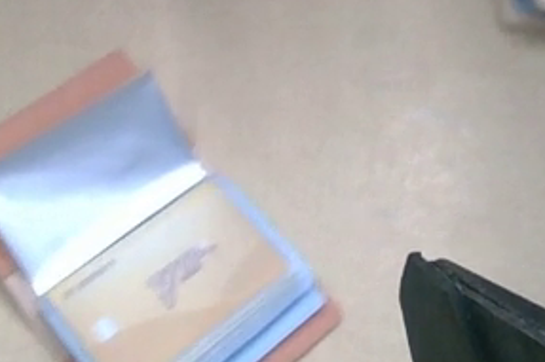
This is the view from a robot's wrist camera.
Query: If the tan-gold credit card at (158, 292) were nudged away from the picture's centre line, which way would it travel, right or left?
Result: Left.
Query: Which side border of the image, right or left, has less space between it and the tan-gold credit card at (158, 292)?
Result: Left.
